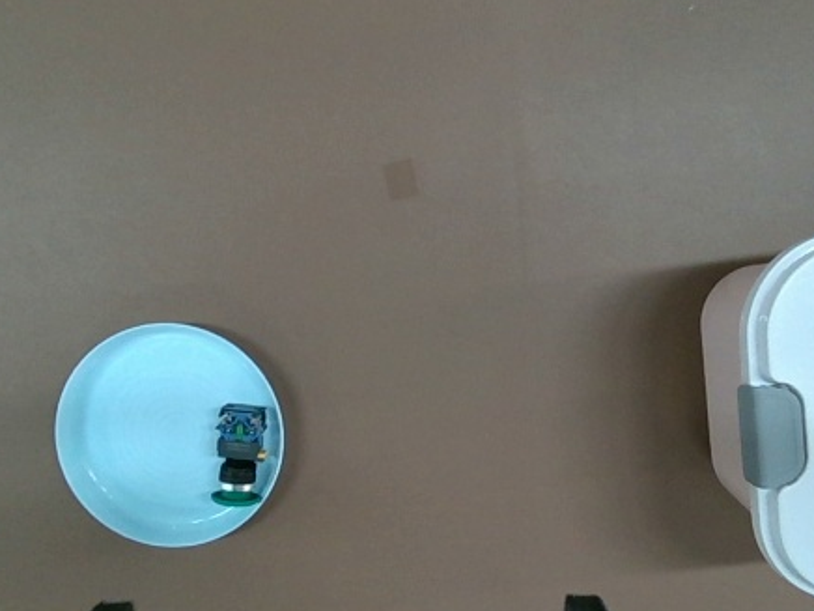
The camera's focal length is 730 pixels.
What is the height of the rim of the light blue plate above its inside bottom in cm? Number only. 1.5
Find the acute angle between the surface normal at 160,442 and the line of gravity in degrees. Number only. 1
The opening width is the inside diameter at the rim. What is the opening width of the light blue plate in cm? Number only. 17.2
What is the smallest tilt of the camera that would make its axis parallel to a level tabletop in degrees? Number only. 87
